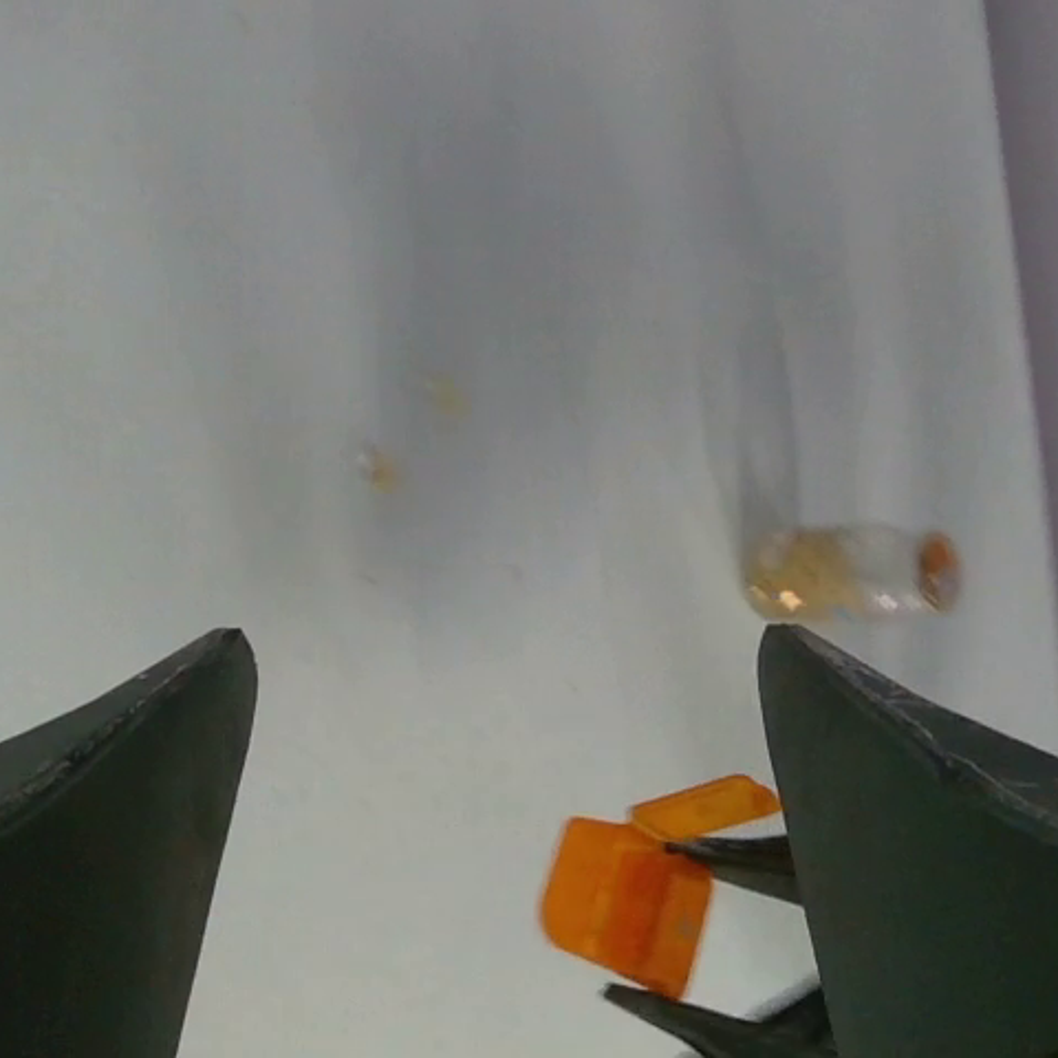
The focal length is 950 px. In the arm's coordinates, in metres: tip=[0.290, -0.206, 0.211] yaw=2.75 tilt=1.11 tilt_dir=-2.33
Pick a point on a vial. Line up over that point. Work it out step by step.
Vial: at (867, 571)
Spot straight below the gripper: (148, 650)
Offset right in the image: about 0.302 m
Offset up in the image: about 0.033 m
Image right, in the arm's axes = (cos(yaw), sin(yaw)) = (cos(2.75), sin(2.75)) = (-0.924, 0.382)
Image up, in the arm's axes = (-sin(yaw), cos(yaw)) = (-0.382, -0.924)
Move = offset right * image right + offset up * image up = 0.302 * (-0.924, 0.382) + 0.033 * (-0.382, -0.924) = (-0.292, 0.085) m
New position = tip + move = (0.290, -0.206) + (-0.292, 0.085) = (-0.002, -0.121) m
Length of the move = sqrt((-0.292)^2 + 0.085^2) = 0.304 m
Lined up before the move (within 0.02 m)? 0.304 >= 0.02, so no
